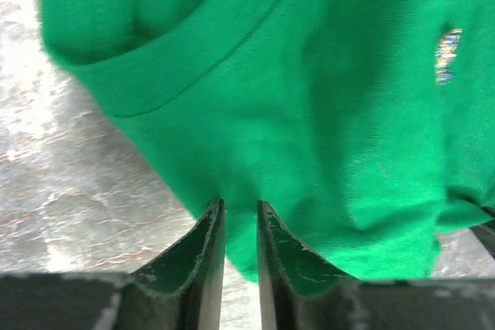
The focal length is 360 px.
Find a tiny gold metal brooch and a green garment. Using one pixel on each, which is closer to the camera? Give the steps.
Tiny gold metal brooch: pixel (445, 54), depth ≈ 14.7 cm
Green garment: pixel (255, 66), depth ≈ 12.5 cm
Depths: 12.5 < 14.7
Answer: green garment
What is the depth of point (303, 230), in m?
0.157
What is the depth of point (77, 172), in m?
0.129
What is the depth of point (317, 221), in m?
0.155
